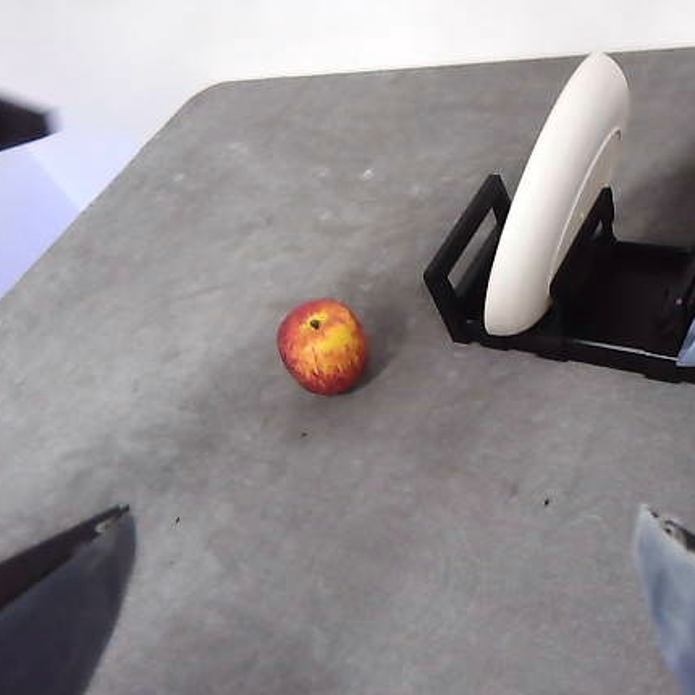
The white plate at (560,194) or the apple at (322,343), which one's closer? The white plate.
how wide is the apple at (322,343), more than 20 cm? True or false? False.
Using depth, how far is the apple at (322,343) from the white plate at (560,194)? 22.4 cm.
